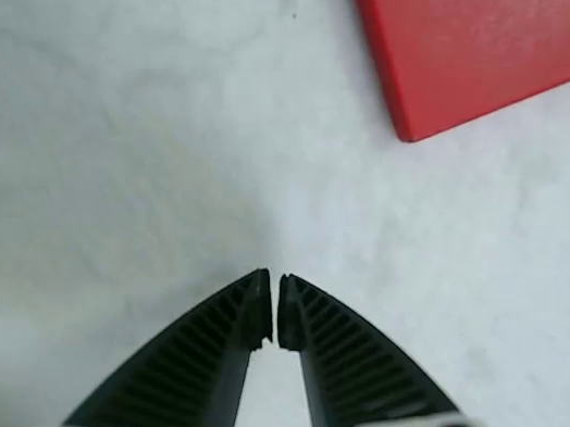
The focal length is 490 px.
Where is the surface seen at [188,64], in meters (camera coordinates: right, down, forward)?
(-0.023, -0.036, 0.120)

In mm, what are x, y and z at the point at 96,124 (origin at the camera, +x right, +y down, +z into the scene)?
(-46, -22, 120)

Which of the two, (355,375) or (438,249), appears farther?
(438,249)

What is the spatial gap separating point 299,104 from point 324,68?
11mm

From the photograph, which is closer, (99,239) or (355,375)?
(355,375)

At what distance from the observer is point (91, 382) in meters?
0.132

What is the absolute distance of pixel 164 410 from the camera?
0.084 m

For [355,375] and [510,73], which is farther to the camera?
[510,73]

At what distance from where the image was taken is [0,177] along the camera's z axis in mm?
119

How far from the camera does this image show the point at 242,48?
122mm

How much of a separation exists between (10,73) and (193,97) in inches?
1.65

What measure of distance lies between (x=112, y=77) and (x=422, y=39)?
0.076m

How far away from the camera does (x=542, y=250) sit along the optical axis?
0.144m

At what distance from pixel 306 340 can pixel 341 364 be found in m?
0.011

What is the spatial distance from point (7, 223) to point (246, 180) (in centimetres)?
5.9

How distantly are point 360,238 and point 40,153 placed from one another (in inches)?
3.32

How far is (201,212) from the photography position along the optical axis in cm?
12.8

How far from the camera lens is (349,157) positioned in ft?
0.436

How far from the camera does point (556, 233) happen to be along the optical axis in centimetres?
14.4

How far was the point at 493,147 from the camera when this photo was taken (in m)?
0.139

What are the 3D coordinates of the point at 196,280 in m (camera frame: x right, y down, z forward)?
(-0.024, 0.018, 0.131)
